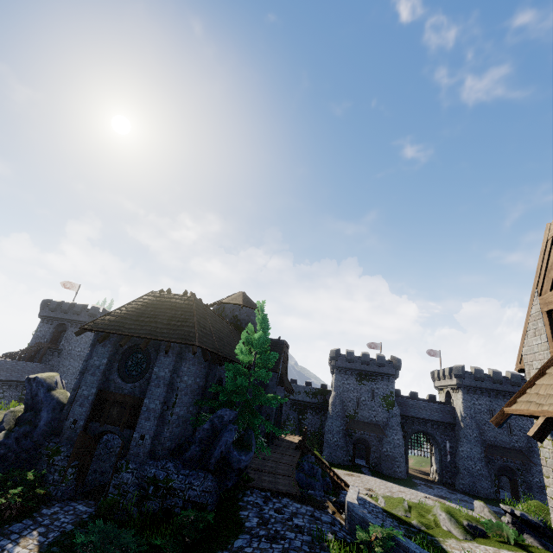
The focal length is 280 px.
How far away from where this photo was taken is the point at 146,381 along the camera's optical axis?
1434cm

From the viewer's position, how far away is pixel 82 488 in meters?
13.2

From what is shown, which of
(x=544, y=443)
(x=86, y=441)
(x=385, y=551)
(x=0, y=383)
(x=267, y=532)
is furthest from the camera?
(x=0, y=383)

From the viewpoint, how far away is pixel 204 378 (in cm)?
1662

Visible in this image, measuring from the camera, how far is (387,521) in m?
17.3

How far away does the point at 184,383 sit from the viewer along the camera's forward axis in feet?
46.9

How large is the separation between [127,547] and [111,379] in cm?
741

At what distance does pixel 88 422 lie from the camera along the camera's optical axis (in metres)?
13.9

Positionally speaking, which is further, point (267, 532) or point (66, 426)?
point (66, 426)

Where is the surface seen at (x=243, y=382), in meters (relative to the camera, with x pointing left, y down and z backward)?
(1.79, 5.71, -14.91)

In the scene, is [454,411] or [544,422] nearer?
[544,422]

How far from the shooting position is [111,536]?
9273mm

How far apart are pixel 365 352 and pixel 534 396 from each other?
44.6 metres

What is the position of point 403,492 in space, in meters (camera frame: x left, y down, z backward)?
(-14.61, 24.88, -31.91)

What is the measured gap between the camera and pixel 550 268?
6.53 metres

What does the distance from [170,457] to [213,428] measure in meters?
2.56

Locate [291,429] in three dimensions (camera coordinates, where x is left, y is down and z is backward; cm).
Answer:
(-257, 2596, -4706)

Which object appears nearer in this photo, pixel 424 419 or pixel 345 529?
pixel 345 529

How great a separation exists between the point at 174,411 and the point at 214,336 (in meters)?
5.34

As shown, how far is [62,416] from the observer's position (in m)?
14.2

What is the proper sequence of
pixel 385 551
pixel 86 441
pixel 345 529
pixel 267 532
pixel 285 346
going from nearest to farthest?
pixel 385 551, pixel 267 532, pixel 345 529, pixel 86 441, pixel 285 346

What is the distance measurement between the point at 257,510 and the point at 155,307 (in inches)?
453

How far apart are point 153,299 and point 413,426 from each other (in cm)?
4794
